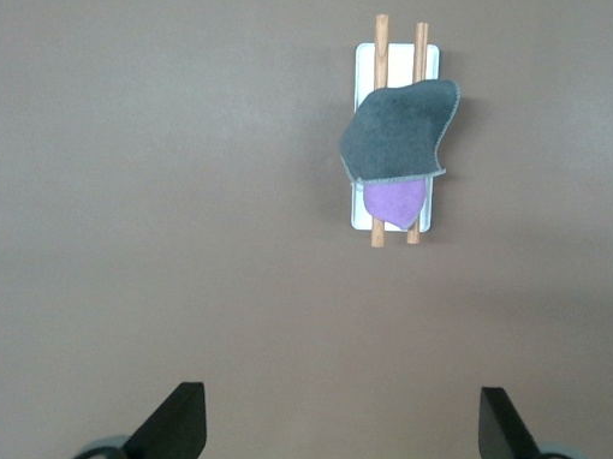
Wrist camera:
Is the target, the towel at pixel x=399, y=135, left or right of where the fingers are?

Right

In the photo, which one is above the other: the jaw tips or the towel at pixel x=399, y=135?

The towel at pixel x=399, y=135

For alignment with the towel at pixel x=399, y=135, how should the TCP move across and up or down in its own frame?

3.8 centimeters right; 13.8 centimeters up

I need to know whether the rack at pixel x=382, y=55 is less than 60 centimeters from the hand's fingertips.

Yes

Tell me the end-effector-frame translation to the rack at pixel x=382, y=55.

2.0 centimeters right; 21.7 centimeters up; 33.2 centimeters forward

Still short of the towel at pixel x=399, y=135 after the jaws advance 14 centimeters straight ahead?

Yes

